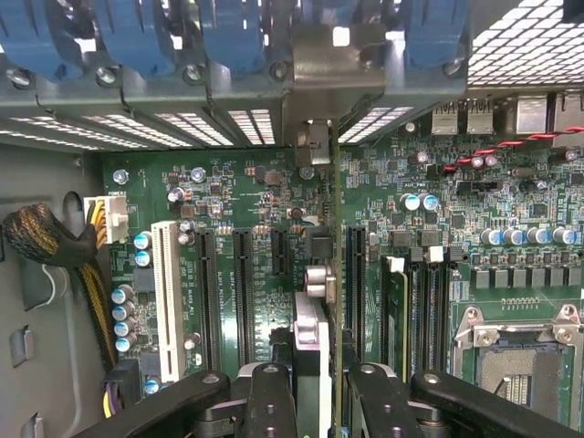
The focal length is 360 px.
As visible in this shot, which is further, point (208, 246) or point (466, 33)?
point (208, 246)

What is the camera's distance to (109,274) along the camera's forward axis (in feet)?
0.645

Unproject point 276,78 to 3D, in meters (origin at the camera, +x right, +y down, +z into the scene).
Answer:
(-0.003, -0.035, 0.085)

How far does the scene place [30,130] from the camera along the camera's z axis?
0.116m

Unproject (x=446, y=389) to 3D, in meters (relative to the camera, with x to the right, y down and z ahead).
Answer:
(0.041, 0.044, 0.094)

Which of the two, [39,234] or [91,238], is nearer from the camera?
[39,234]

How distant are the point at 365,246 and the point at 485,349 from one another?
93 millimetres

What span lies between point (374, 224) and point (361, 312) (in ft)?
0.162

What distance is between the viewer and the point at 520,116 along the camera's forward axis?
0.166 meters

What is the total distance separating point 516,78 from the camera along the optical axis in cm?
14.6

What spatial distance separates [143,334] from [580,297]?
251mm

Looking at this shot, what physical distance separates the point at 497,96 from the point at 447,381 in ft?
0.448

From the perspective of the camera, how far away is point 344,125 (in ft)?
0.446

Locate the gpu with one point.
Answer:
(335, 275)

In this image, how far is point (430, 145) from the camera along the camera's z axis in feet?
0.635

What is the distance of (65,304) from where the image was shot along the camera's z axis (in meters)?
0.171

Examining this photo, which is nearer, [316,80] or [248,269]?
[316,80]

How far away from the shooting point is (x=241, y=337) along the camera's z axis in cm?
20.2

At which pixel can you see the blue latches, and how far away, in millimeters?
(138, 37), 71 millimeters
